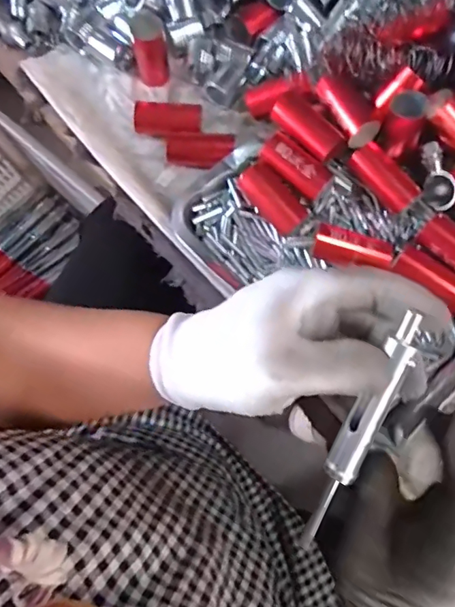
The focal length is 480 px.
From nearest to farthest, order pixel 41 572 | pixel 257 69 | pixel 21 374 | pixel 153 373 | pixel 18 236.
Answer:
pixel 41 572 < pixel 153 373 < pixel 21 374 < pixel 257 69 < pixel 18 236

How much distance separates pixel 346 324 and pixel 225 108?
0.926 ft

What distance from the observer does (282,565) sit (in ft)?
1.588

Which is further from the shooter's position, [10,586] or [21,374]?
[21,374]

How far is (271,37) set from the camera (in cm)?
44.3

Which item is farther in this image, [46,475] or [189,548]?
[189,548]

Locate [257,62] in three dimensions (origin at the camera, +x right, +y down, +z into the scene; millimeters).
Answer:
(29, -230, 438)

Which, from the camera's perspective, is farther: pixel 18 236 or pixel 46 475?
pixel 18 236

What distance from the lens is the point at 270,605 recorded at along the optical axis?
30.2cm

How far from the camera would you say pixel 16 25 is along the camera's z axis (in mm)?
462

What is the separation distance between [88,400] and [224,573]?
5.20 inches

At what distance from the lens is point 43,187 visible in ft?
3.381

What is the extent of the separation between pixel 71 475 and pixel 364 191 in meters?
0.309

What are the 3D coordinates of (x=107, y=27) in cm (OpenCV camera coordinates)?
(-11.7, -26.8, 44.9)

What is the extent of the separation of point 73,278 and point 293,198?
12.84 inches

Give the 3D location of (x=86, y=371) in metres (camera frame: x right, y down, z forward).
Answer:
(-0.089, 0.042, 0.313)

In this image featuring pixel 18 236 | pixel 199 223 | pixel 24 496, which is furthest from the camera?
pixel 18 236

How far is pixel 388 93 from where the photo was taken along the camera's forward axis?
0.383 m

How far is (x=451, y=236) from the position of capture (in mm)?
359

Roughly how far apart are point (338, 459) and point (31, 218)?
936 millimetres

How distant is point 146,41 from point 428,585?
44.4 centimetres

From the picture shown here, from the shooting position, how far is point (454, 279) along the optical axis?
361mm

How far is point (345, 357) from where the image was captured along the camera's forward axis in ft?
0.750
